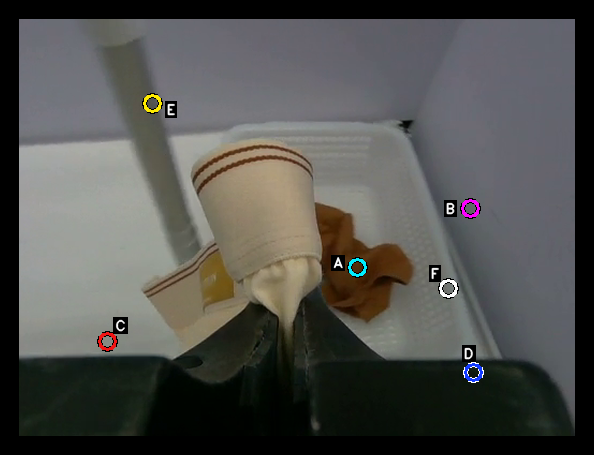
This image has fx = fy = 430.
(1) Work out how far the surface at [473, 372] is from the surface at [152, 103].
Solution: I get 20.0 centimeters.
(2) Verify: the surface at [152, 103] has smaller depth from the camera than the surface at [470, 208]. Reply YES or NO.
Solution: YES
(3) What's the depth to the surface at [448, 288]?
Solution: Close to 49.7 centimeters.
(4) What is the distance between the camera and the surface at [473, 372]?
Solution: Somewhere near 3.3 centimeters.
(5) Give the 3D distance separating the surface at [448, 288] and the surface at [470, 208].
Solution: Somewhere around 18.9 centimeters.
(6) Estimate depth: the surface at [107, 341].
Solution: Roughly 51.6 centimeters.
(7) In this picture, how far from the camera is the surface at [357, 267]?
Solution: It's 52.5 centimeters away.
